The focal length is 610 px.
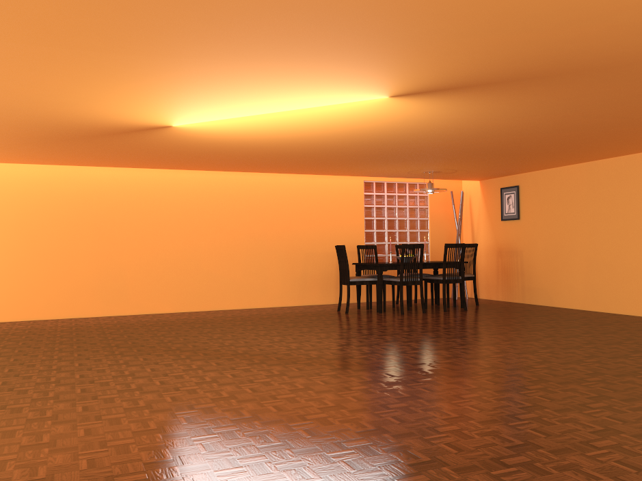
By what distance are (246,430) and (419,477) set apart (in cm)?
84

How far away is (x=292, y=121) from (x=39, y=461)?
2.98m

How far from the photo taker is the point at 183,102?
3898 mm

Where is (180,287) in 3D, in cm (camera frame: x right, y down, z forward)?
(-173, 58, 754)

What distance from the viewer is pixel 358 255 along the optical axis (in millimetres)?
7912

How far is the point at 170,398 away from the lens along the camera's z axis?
3.14m

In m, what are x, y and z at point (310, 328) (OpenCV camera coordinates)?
(-0.10, 0.84, 5.76)

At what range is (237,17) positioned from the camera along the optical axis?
2.49 metres

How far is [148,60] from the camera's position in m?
3.04

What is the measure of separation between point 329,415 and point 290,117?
2.36 meters

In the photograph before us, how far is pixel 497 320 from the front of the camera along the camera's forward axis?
621 centimetres

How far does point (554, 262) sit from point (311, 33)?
570 cm

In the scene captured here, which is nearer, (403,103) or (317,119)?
(403,103)

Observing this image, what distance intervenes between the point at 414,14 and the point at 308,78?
3.33ft

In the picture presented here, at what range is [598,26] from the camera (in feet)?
8.64

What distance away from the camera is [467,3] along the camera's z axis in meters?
2.36

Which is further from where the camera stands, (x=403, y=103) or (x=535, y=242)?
(x=535, y=242)

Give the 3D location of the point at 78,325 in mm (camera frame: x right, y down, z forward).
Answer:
(-2522, 884, 6352)

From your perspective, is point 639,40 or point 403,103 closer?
point 639,40

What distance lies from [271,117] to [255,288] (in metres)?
3.85

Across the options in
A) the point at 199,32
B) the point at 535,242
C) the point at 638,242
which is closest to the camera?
the point at 199,32

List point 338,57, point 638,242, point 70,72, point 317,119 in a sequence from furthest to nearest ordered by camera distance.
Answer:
1. point 638,242
2. point 317,119
3. point 70,72
4. point 338,57

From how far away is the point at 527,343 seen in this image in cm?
469
